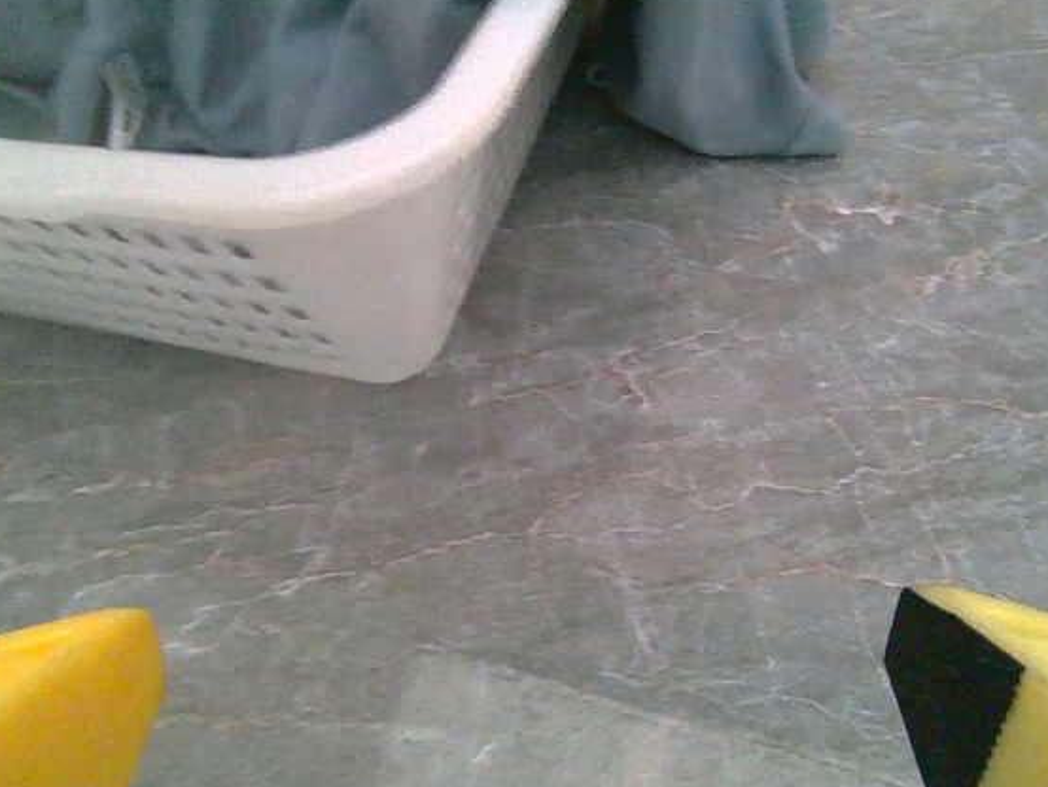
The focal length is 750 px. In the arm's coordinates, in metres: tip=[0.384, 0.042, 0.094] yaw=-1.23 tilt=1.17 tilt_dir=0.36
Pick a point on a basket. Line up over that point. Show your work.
Basket: at (296, 256)
Going straight down, the gripper lands at: (550, 770)
Offset right in the image ≈ -0.044 m
Offset up in the image ≈ 0.075 m
Image right, in the arm's axes = (cos(yaw), sin(yaw)) = (cos(-1.23), sin(-1.23)) = (0.334, -0.942)
Image up, in the arm's axes = (-sin(yaw), cos(yaw)) = (0.942, 0.334)
Move = offset right × image right + offset up × image up = -0.044 × (0.334, -0.942) + 0.075 × (0.942, 0.334) = (0.056, 0.066) m
Goal = tip + move = (0.384, 0.042) + (0.056, 0.066) = (0.440, 0.108) m
Distance to move = √(0.056² + 0.066²) = 0.087 m
Lined up before the move (within 0.02 m)? 0.087 ≥ 0.02, so no
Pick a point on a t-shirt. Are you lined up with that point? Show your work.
T-shirt: at (390, 10)
Going straight down, the gripper lands at: (550, 770)
Offset right in the image ≈ -0.029 m
Offset up in the image ≈ 0.142 m
Image right, in the arm's axes = (cos(yaw), sin(yaw)) = (cos(-1.23), sin(-1.23)) = (0.334, -0.942)
Image up, in the arm's axes = (-sin(yaw), cos(yaw)) = (0.942, 0.334)
Move = offset right × image right + offset up × image up = -0.029 × (0.334, -0.942) + 0.142 × (0.942, 0.334) = (0.124, 0.075) m
Goal = tip + move = (0.384, 0.042) + (0.124, 0.075) = (0.508, 0.117) m
Distance to move = √(0.124² + 0.075²) = 0.145 m
Lined up (within 0.02 m)? 0.145 ≥ 0.02, so no
